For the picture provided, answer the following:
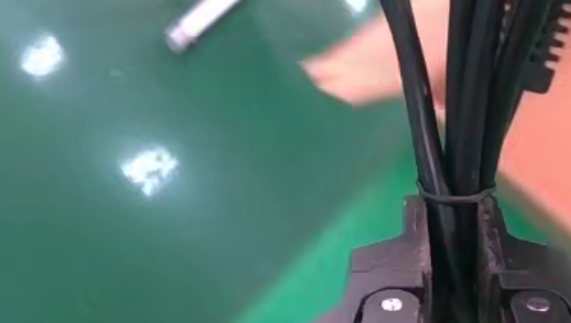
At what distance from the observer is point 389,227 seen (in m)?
0.487

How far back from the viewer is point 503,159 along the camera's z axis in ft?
1.575

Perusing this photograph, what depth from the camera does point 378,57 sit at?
0.594m

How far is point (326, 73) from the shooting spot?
23.90 inches

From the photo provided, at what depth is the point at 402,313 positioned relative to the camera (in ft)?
0.377

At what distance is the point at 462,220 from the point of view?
0.152 meters
